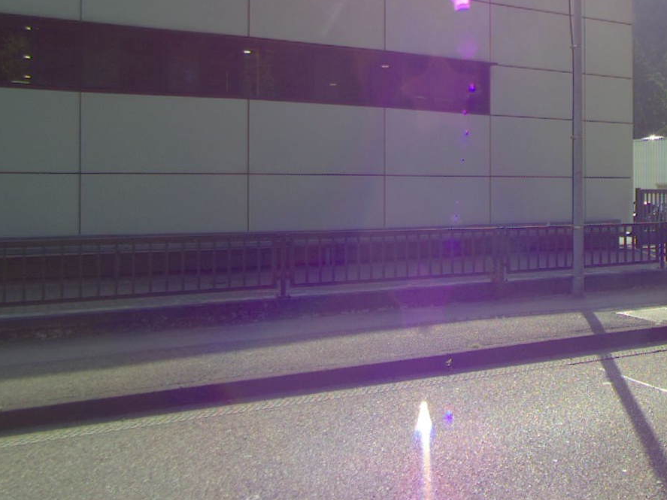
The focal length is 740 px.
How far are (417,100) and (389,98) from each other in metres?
0.76

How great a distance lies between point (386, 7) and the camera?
53.0 ft

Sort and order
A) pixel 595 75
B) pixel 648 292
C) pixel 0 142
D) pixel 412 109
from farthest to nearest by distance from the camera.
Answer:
pixel 595 75
pixel 412 109
pixel 0 142
pixel 648 292

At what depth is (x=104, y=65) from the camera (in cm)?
1469

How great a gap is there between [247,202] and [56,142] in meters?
3.56

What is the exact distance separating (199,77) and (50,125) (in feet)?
9.28

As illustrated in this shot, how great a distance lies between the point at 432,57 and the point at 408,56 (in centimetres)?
60

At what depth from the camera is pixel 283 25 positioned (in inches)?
602

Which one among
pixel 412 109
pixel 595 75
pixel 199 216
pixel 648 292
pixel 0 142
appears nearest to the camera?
pixel 648 292

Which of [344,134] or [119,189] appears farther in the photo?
[344,134]

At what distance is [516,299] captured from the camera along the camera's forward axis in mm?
7889

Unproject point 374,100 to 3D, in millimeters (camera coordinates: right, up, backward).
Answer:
(909, 3162, -16165)

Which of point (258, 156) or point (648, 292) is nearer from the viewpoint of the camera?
point (648, 292)

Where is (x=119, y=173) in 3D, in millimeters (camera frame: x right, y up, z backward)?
(-3940, 1420, -14731)

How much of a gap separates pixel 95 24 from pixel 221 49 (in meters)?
2.35

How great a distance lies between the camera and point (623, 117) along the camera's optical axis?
19214mm

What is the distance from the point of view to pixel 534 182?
1828 centimetres

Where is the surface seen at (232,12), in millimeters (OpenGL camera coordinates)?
(-1978, 4570, -14947)

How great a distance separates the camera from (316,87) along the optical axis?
16201 mm

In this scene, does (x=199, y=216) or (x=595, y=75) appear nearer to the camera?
(x=199, y=216)

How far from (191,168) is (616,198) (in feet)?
37.0

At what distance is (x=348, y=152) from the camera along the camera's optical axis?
1605cm

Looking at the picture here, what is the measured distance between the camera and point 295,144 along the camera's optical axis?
51.2 ft
